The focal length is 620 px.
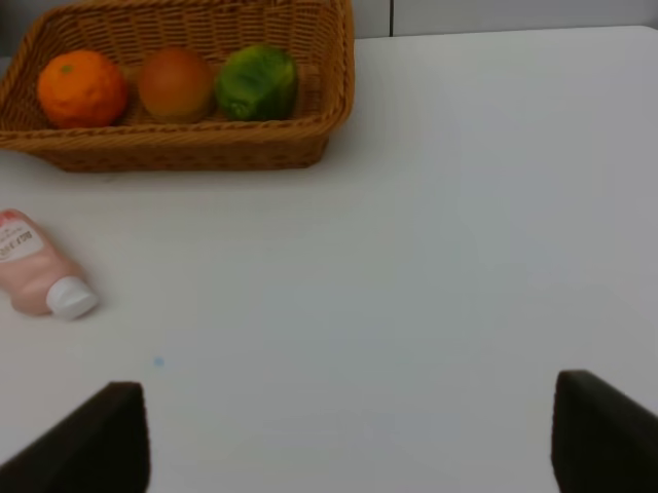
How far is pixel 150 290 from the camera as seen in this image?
17.83 inches

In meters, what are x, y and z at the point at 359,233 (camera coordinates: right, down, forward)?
(0.025, -0.013, 0.471)

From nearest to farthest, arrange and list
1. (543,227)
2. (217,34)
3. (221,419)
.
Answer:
(221,419), (543,227), (217,34)

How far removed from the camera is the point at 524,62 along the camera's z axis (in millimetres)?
588

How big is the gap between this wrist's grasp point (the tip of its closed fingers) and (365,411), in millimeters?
271

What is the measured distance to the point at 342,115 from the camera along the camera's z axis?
0.461 meters

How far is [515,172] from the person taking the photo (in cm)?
49.9

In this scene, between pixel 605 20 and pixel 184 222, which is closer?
pixel 184 222

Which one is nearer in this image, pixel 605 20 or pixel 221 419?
pixel 221 419

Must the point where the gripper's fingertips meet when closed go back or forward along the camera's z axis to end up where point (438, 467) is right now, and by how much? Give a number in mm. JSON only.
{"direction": "forward", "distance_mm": 236}

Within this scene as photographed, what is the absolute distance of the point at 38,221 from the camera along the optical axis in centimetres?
50.6

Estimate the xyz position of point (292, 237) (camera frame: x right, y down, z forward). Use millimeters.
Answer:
(-26, -10, 474)

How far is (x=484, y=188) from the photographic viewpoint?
490mm

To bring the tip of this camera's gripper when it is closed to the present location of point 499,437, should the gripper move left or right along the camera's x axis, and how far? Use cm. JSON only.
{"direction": "right", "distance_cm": 9.6}

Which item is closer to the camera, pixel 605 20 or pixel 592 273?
pixel 592 273

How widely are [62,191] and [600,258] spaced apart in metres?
0.427

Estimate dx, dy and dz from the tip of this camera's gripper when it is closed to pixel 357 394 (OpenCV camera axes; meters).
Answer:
(0.015, 0.059, 0.268)

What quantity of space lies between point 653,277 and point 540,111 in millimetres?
185

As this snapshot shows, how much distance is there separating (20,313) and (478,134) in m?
0.387

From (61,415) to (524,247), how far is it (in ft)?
1.096

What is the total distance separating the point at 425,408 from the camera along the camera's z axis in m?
0.379

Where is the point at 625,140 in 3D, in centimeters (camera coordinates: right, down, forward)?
(24.4, -9.1, 51.1)

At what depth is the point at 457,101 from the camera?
560 millimetres

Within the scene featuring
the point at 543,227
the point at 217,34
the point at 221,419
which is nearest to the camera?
the point at 221,419

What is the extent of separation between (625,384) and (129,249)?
358 millimetres

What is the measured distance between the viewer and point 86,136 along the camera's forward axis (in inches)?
18.34

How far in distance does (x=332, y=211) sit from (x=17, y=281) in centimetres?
23.0
